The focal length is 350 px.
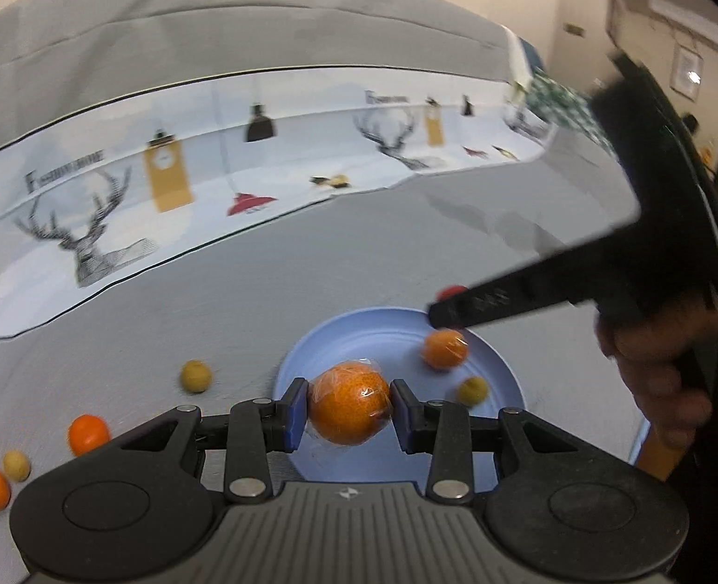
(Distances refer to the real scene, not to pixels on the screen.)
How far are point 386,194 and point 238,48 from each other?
0.359 metres

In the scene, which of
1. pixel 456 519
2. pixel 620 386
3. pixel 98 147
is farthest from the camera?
pixel 98 147

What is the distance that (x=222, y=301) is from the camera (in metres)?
0.348

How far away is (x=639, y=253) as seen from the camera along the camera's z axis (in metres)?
0.103

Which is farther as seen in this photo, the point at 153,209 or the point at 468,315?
the point at 153,209

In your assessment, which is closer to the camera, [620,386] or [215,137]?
[620,386]

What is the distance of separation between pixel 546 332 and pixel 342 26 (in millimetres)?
643

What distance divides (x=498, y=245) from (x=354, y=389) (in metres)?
0.426

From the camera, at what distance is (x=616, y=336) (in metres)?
0.127

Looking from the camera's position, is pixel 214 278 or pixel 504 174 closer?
pixel 214 278

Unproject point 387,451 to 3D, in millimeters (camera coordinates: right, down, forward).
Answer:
(22, 120, 240)

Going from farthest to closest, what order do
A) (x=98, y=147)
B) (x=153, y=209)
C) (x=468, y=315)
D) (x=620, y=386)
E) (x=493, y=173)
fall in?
(x=493, y=173), (x=153, y=209), (x=98, y=147), (x=620, y=386), (x=468, y=315)

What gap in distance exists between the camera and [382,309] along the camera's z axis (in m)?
0.328

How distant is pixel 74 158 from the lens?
34.0 cm

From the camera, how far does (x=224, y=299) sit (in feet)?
1.152

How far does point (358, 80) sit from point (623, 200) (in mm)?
762

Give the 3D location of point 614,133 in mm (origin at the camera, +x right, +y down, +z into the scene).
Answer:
(98, -61, 95)

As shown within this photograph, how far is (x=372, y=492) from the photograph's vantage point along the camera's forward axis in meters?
0.059

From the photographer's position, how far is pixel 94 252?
38.1 centimetres

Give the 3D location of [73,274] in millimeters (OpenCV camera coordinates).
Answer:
(-384, -28, 349)

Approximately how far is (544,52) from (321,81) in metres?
1.677

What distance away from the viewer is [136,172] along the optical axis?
0.421m

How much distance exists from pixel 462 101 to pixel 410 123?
237 mm
